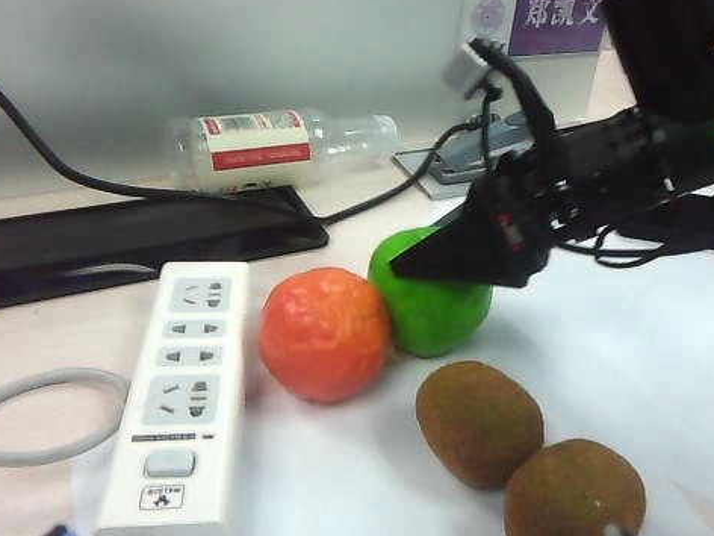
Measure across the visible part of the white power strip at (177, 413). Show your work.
Physical span ≈ 5.7 cm
Edge pixels: (128, 403), (239, 427)
Span in pixels = sqrt((239 - 128)^2 + (427 - 403)^2) = 114 px
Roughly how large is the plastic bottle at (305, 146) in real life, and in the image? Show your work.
Physical span ≈ 19.7 cm
Edge pixels: (176, 157), (398, 139)
Span in pixels = sqrt((398 - 176)^2 + (157 - 139)^2) = 223 px
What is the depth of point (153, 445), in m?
0.321
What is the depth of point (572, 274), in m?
0.531
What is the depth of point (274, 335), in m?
0.364
